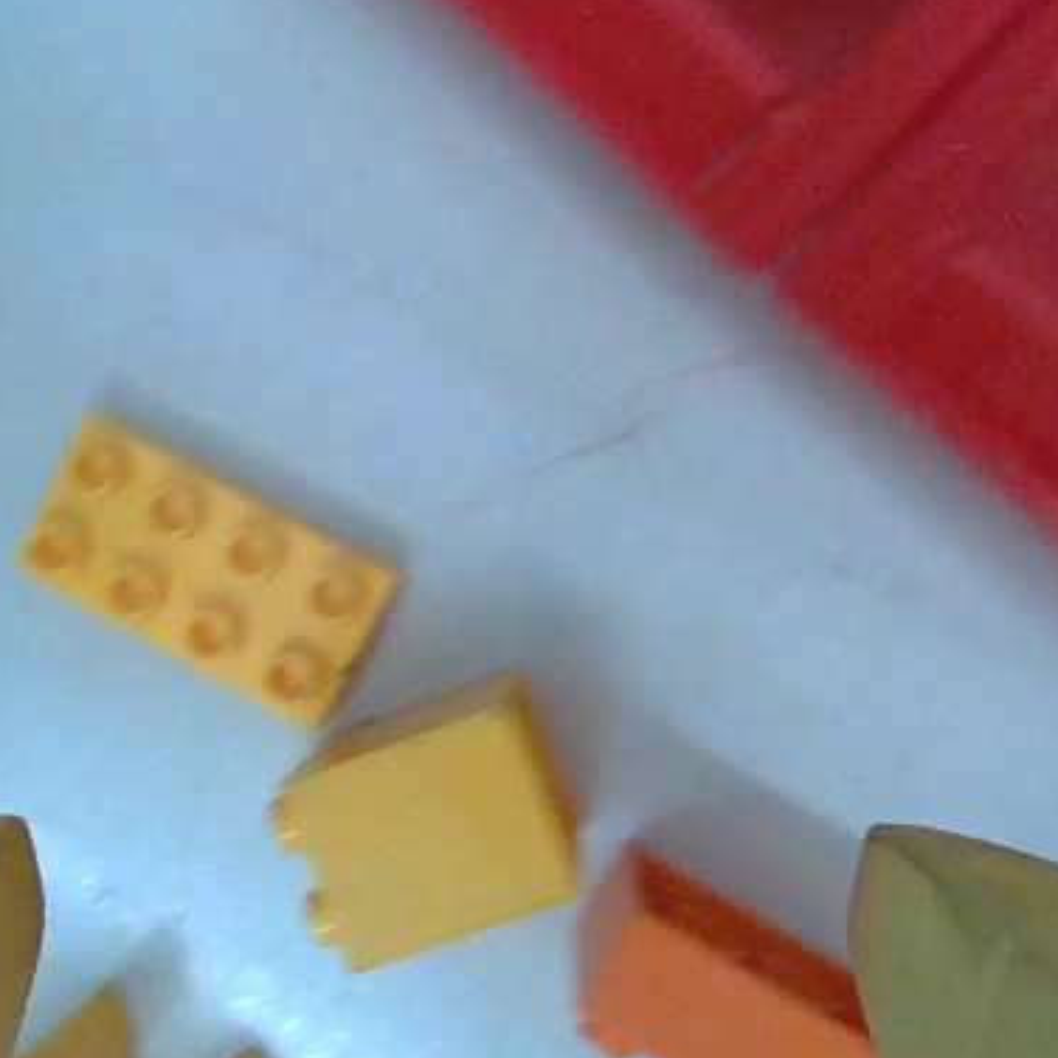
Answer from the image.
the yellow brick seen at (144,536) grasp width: 31 mm.
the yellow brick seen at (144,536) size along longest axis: 63 mm.
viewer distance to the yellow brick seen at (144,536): 196 mm.
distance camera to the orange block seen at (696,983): 164 mm.
